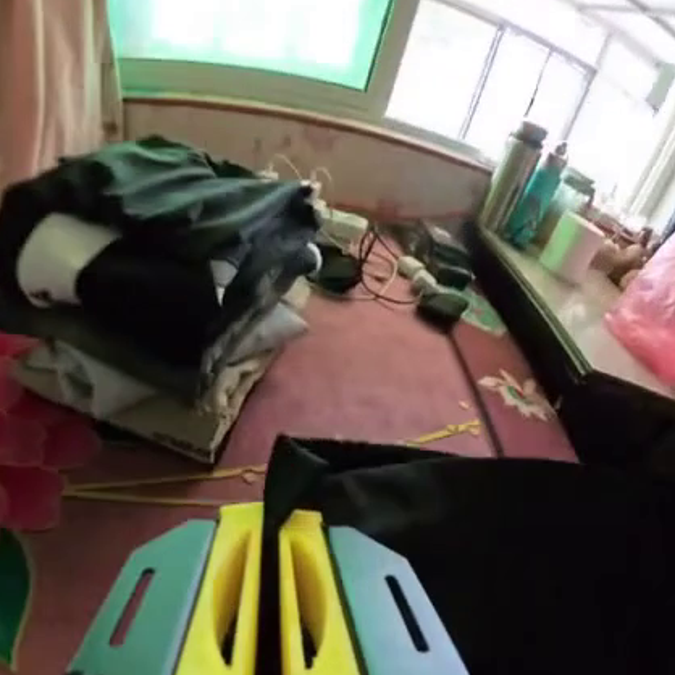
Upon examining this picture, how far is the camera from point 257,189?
0.48 metres

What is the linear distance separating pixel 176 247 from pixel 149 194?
0.07m

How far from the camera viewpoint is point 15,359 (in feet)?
1.79

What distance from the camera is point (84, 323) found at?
1.311ft

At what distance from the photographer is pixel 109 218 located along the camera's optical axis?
0.39 m

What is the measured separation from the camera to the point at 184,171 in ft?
1.52

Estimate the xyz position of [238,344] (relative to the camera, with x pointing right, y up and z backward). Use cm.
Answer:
(-11.1, -0.6, -51.5)

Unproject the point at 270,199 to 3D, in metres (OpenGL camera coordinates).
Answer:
(-0.064, 0.144, -0.471)

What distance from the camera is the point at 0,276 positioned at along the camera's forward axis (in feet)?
1.31

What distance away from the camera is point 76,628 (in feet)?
0.99

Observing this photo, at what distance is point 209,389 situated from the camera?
1.543ft

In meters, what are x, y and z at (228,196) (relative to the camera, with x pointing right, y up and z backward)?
(-0.100, 0.143, -0.445)

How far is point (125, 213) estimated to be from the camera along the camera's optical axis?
1.256ft
